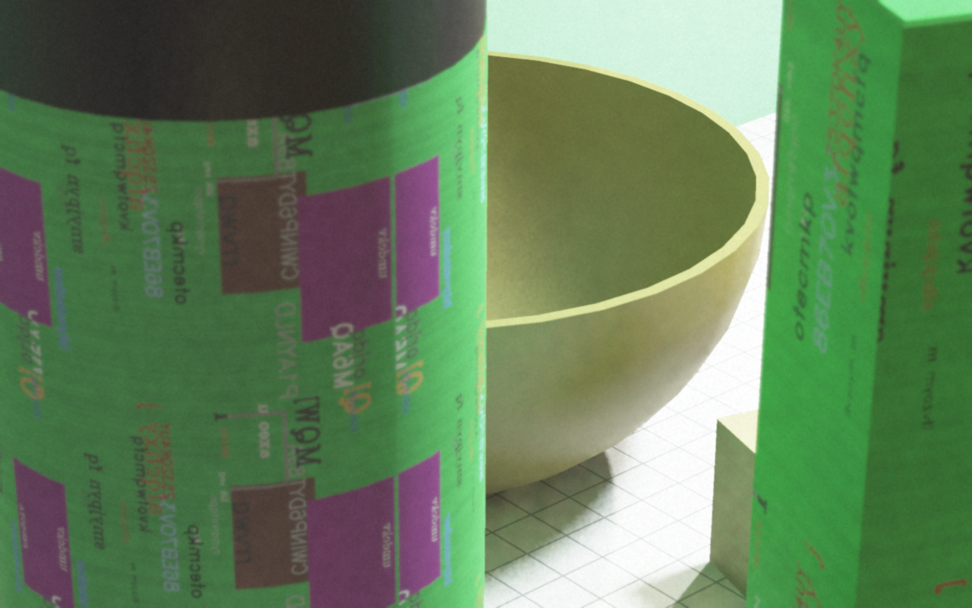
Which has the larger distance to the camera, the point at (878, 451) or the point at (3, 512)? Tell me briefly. The point at (3, 512).
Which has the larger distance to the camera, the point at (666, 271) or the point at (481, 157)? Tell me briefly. The point at (666, 271).
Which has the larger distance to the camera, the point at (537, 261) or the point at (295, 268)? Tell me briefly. The point at (537, 261).
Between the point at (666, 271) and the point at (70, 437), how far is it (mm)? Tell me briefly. About 243 millimetres, straight-line.
